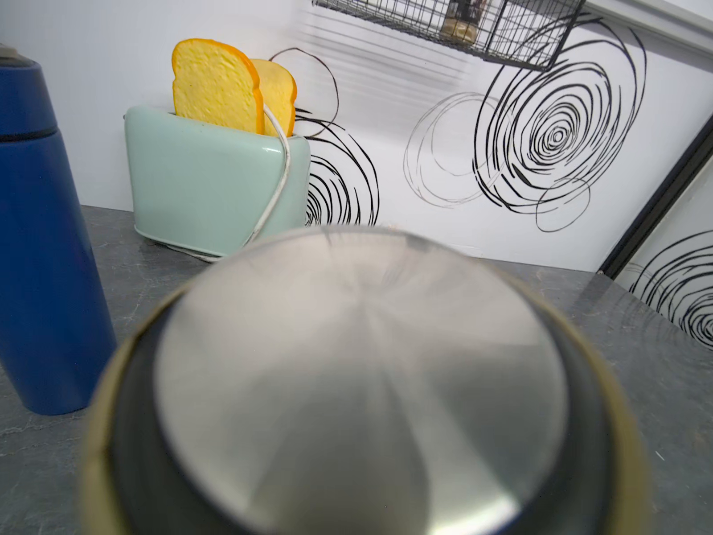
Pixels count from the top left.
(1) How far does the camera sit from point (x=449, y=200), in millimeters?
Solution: Around 607 mm.
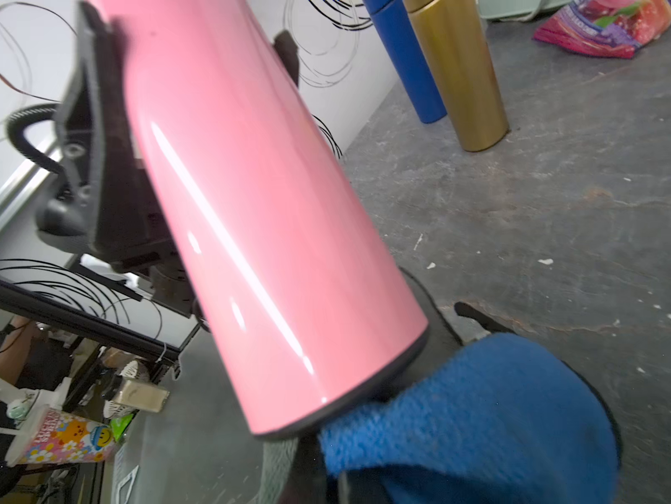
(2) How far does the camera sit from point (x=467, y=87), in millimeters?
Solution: Around 348 mm.
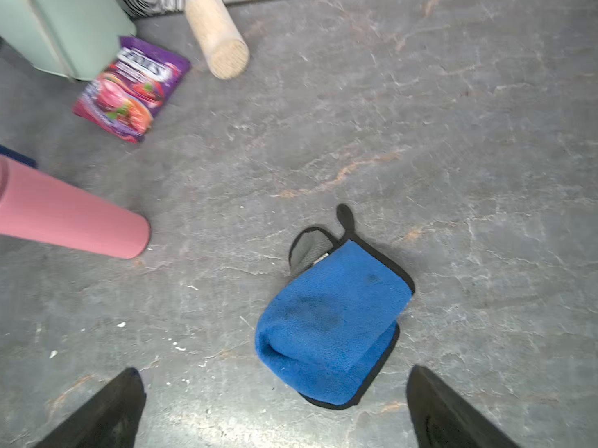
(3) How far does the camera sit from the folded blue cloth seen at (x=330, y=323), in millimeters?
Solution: Around 297 mm.
